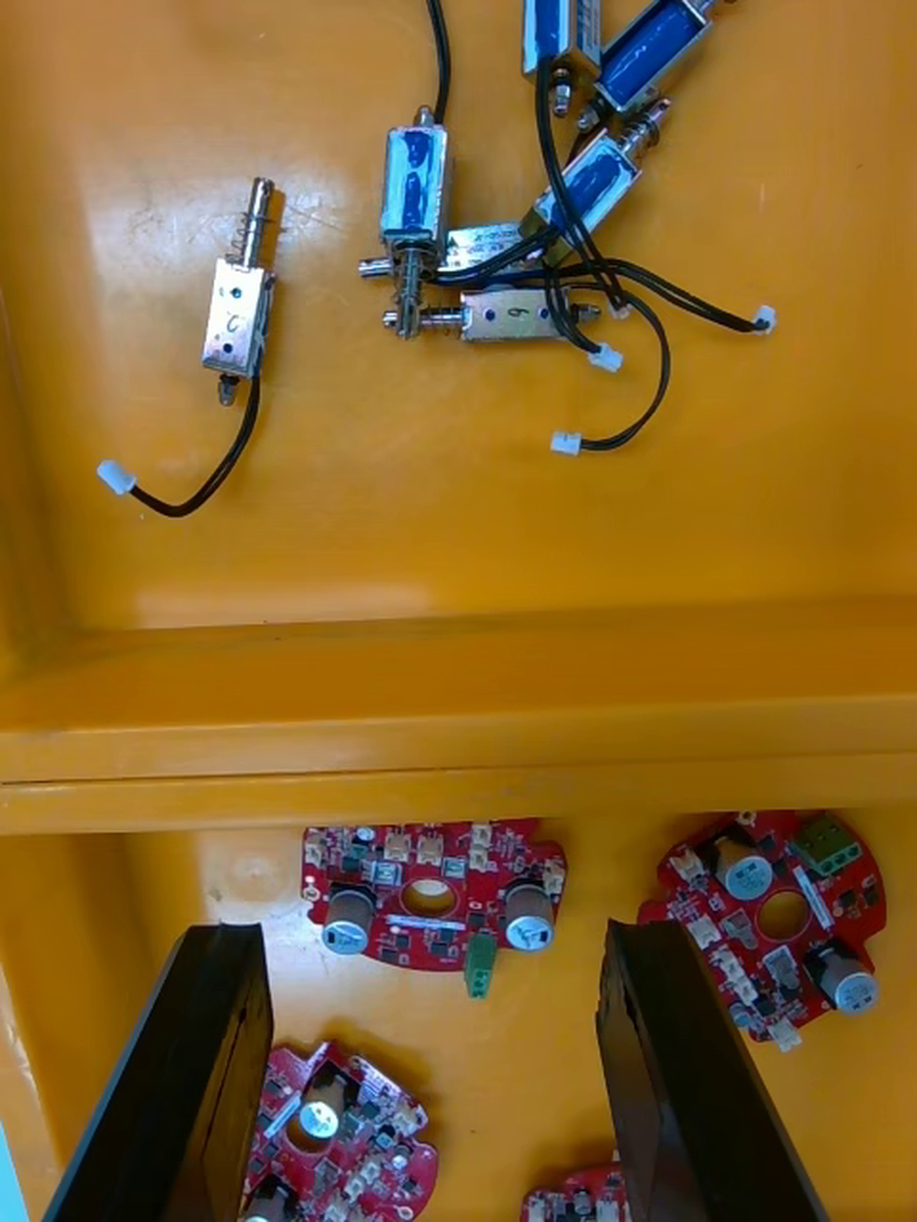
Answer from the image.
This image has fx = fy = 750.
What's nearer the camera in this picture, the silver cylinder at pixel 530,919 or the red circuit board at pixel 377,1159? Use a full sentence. Measured from the camera, the closer of the silver cylinder at pixel 530,919 and the red circuit board at pixel 377,1159 is the silver cylinder.
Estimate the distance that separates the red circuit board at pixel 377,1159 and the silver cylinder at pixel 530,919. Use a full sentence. Measured in 3D, the distance from the red circuit board at pixel 377,1159 to the silver cylinder at pixel 530,919 is 13 cm.
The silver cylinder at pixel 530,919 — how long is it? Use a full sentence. Judging from the image, the silver cylinder at pixel 530,919 is about 2 cm long.
